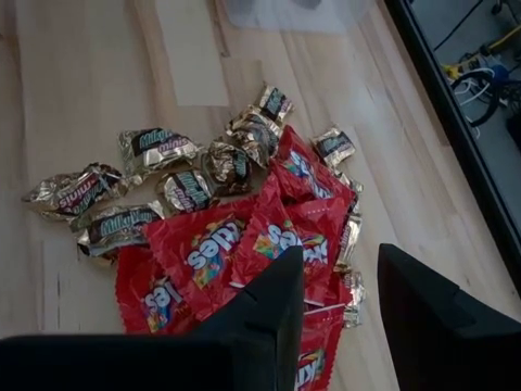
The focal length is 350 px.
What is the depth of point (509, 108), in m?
2.345
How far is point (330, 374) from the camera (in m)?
0.216
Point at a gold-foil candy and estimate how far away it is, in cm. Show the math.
Pixel: (333, 146)
Opposite edges: (324, 133), (343, 159)
Apparent span = √((343 − 324)² + (159 − 133)²) = 32 px
True span ≈ 2.8 cm
Distance from the camera = focal length × true span / apparent span = 350 × 2.8 / 32 = 30.6 cm
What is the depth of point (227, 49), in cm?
30.6
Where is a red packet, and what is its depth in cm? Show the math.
Pixel: (155, 308)
Opposite edges: (121, 313), (170, 279)
Apparent span = √((170 − 121)² + (313 − 279)²) = 60 px
True span ≈ 3.2 cm
Distance from the camera = focal length × true span / apparent span = 350 × 3.2 / 60 = 18.7 cm
